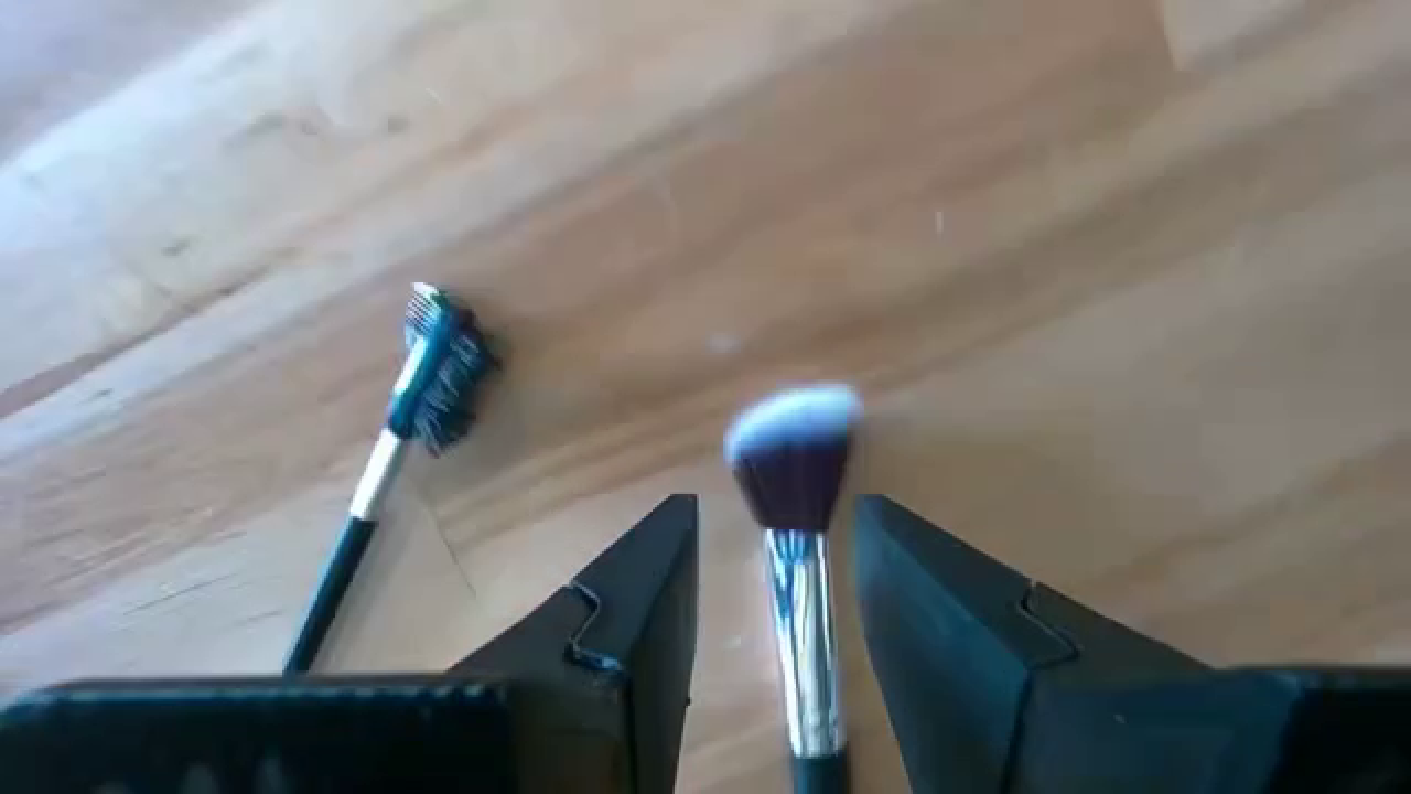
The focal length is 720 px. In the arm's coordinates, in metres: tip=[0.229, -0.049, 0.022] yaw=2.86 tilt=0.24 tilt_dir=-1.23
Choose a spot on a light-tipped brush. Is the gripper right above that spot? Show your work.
Light-tipped brush: at (790, 433)
Going straight down, the gripper lands at: (795, 467)
Error right in the picture ≈ -0.001 m
Error up in the picture ≈ 0.007 m
Picture right, in the arm's axes = (cos(yaw), sin(yaw)) = (cos(2.86), sin(2.86)) = (-0.961, 0.278)
Picture up, in the arm's axes = (-sin(yaw), cos(yaw)) = (-0.278, -0.961)
Move = error right · picture right + error up · picture up = -0.001 · (-0.961, 0.278) + 0.007 · (-0.278, -0.961) = (-0.001, -0.007) m
New position = tip + move = (0.229, -0.049) + (-0.001, -0.007) = (0.228, -0.056) m
Distance to move = √((-0.001)² + (-0.007)²) = 0.007 m
Lined up (within 0.02 m)? 0.007 < 0.02, so yes
